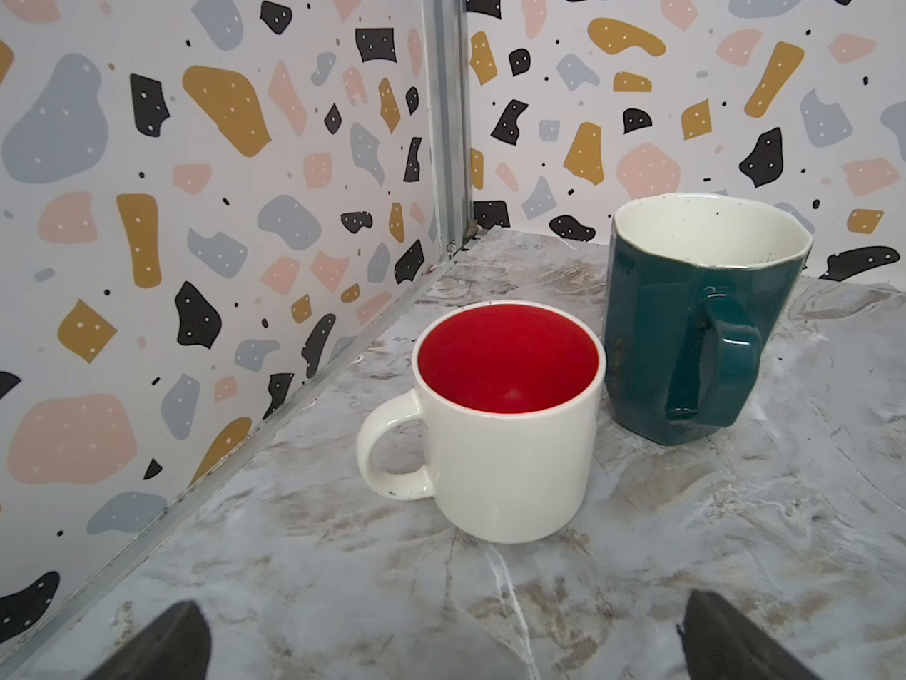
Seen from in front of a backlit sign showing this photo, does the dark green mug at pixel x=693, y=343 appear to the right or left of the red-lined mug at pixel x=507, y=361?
right
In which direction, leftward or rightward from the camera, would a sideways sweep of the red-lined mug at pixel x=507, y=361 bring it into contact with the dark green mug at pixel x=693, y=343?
rightward
